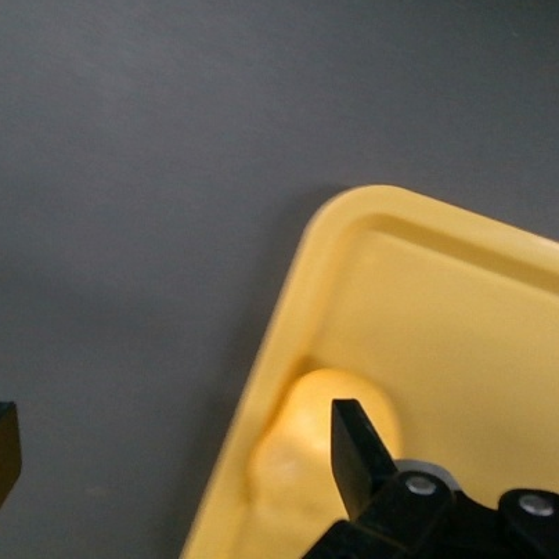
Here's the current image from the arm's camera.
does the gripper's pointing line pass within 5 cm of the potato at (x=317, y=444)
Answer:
no
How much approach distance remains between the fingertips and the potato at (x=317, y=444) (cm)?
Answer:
About 9.1 cm.
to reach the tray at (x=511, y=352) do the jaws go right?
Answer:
yes
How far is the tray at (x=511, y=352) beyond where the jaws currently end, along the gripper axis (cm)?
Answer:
Roughly 11.7 cm.
